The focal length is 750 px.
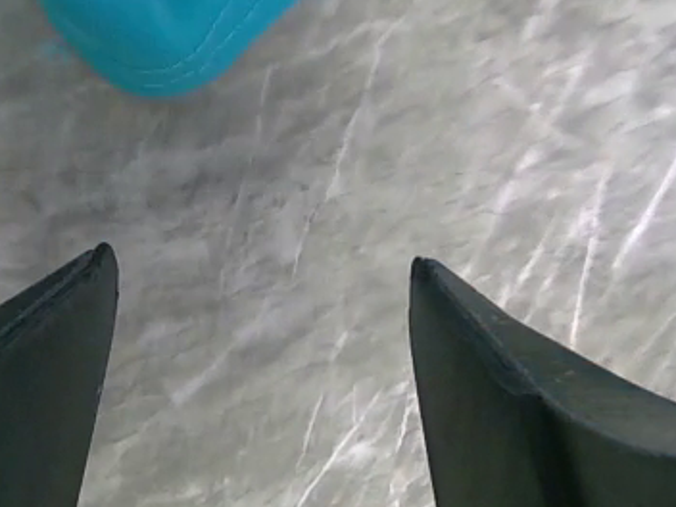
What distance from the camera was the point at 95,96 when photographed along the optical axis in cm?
16.8

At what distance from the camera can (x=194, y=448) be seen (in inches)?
9.19

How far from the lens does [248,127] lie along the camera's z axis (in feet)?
0.63

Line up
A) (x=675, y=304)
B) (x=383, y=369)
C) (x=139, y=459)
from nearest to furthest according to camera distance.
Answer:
(x=139, y=459), (x=383, y=369), (x=675, y=304)

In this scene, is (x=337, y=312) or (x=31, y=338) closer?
(x=31, y=338)

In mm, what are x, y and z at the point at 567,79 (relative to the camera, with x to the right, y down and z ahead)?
(75, -57, 247)

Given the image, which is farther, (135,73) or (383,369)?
(383,369)

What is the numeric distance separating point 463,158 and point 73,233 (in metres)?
0.12

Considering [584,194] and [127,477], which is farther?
[584,194]

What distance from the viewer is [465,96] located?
8.94 inches

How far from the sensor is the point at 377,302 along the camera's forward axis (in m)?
0.25

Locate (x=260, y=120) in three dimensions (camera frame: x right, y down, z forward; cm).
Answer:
(-2.0, -3.5, 19.3)

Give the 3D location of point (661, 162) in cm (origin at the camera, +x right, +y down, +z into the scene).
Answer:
(12.5, -3.5, 29.5)

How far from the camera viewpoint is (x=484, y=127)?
0.776 feet

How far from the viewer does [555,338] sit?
12.13 inches

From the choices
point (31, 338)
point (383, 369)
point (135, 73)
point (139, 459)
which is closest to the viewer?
point (31, 338)

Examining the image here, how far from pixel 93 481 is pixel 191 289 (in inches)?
2.54

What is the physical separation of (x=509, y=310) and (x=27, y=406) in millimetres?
211

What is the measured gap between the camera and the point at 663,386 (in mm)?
375

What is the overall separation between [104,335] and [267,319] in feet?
0.29

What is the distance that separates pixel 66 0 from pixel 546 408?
12.1 cm

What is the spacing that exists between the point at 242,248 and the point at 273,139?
0.106 ft

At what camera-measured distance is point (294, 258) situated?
0.22 metres
